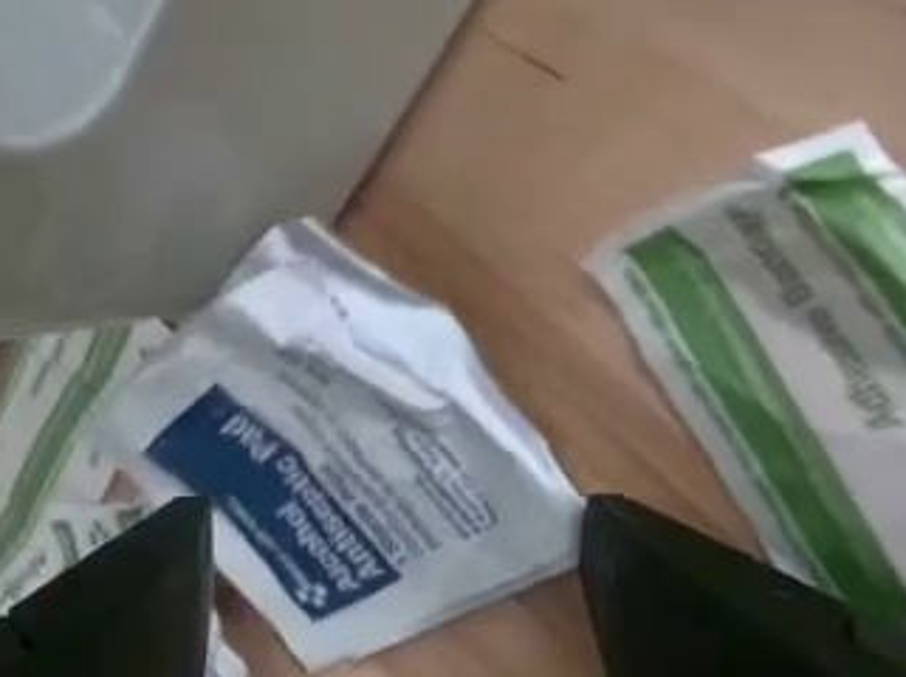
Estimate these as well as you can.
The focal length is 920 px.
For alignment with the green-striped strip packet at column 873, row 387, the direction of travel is right.
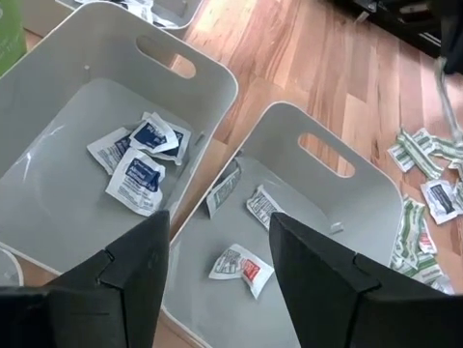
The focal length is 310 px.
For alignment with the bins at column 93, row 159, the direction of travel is left.
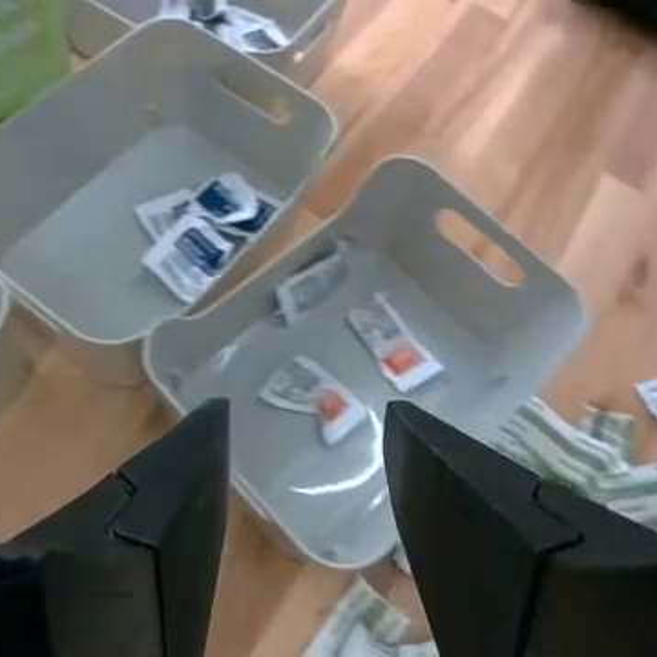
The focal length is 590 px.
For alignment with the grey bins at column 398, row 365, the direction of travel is right.
